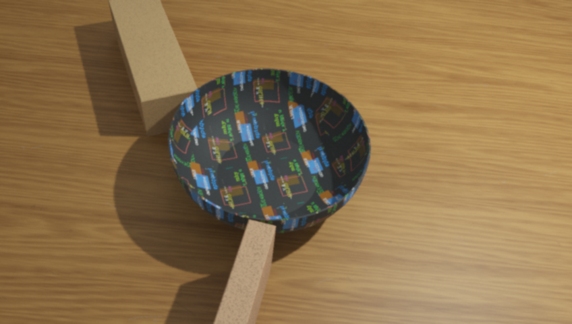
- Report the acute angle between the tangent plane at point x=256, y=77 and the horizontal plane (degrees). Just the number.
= 84
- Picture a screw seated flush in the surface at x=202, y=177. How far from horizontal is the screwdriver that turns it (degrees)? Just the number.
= 56
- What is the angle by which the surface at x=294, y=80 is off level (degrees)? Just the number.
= 85
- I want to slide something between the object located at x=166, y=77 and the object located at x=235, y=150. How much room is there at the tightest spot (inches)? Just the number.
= 0.3
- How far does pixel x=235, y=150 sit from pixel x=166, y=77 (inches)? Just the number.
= 3.9
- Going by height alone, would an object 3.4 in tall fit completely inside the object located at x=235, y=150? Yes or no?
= no
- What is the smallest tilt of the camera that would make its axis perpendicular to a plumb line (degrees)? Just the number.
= 50
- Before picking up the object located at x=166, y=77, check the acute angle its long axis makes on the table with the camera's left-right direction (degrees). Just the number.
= 68
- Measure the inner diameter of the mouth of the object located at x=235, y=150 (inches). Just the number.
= 6.9
